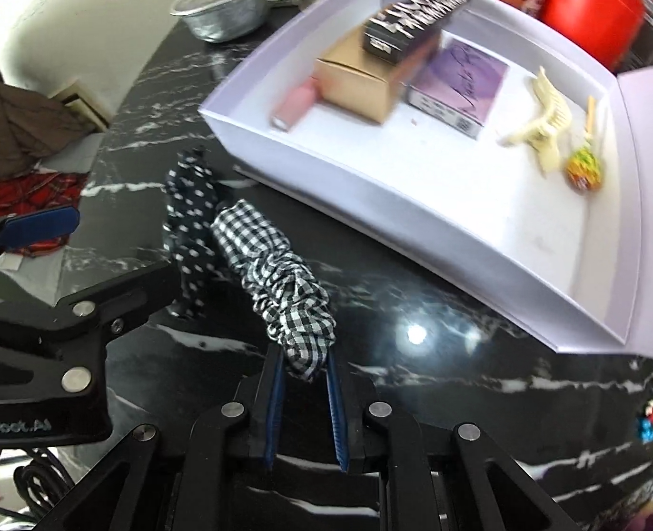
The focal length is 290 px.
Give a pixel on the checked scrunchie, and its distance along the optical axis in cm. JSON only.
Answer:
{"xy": [281, 279], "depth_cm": 11.4}

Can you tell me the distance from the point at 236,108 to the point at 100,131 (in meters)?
0.799

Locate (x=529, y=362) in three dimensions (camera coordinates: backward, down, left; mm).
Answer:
(-128, 52, -114)

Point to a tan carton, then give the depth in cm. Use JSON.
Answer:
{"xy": [355, 79], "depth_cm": 13.6}

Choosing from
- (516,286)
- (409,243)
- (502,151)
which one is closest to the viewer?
(516,286)

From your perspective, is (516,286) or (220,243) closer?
(516,286)

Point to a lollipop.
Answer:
[584,172]

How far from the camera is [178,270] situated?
105mm

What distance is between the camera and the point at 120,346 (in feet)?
0.495

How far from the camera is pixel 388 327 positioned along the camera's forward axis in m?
0.141

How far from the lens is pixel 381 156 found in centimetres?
15.9

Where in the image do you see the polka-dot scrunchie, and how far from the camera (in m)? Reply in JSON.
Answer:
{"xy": [191, 217], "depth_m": 0.143}

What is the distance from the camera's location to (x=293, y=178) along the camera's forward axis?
0.448 feet

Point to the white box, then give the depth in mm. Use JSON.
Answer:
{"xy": [360, 217], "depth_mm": 136}

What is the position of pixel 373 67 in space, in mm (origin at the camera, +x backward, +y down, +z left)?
(-129, -105, -27)

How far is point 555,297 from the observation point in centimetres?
8.5

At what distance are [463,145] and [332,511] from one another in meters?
0.225

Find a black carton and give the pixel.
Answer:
(412, 22)

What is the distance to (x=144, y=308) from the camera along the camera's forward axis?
8.3 centimetres

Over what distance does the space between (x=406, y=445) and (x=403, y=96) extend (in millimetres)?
191

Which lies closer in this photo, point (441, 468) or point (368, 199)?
point (441, 468)

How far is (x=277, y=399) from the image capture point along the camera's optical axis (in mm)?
83

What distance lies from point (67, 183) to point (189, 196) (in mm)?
697
